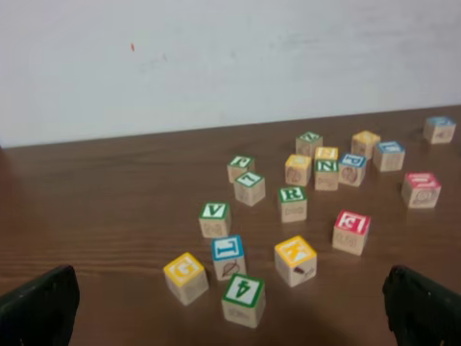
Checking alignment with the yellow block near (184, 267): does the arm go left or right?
left
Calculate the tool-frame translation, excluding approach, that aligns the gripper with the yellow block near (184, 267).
4.2 cm to the left / 14.0 cm down
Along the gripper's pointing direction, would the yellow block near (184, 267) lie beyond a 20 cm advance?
no
